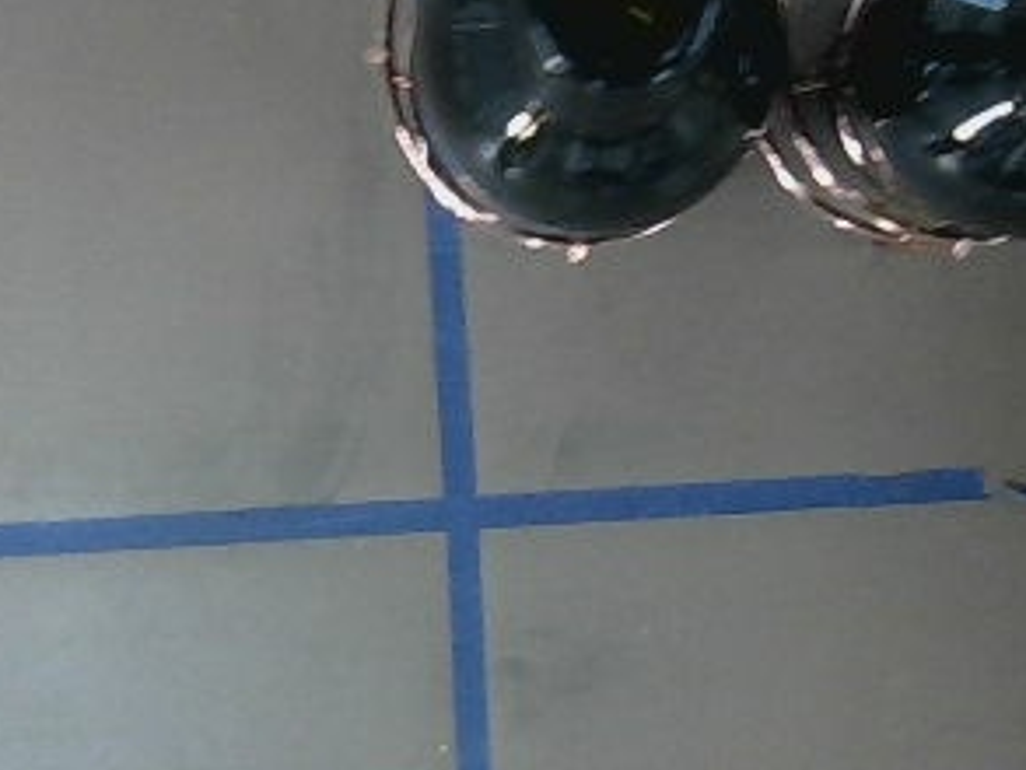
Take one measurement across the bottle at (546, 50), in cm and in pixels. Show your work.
Real span ≈ 7.0 cm
Opposite edges: (412, 72), (775, 14)
Span in pixels = sqrt((775 - 412)^2 + (72 - 14)^2) = 368 px
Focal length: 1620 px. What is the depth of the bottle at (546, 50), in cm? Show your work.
Distance from the camera = focal length * real span / span in pixels = 1620 * 7.0 / 368 = 30.8 cm
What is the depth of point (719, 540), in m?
0.475
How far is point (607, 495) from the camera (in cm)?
47.3
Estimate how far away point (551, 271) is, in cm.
46.7
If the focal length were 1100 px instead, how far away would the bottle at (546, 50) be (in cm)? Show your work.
Distance from the camera = focal length * real span / span in pixels = 1100 * 7.0 / 368 = 20.9 cm
